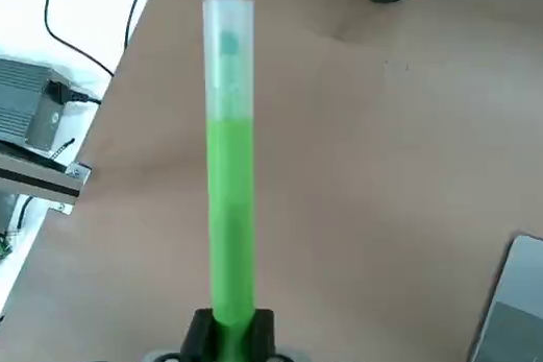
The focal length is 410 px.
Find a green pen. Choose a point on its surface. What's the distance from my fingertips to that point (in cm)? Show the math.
Where the fingertips would meet: at (235, 331), depth ≈ 15.6 cm
Green pen: at (228, 16), depth ≈ 11.5 cm
Forward = object depth - fingertip depth = 11.5 - 15.6 = -4.1 cm
Right of the fingertips ≈ 0.0 cm
Down from the fingertips ≈ -10.3 cm
Total distance = √(forward² + right² + down²) = √((-4.1)² + 0.0² + (-10.3)²) = 11.1 cm
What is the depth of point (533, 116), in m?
0.496
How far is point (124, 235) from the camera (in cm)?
58.4
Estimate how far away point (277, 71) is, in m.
0.574
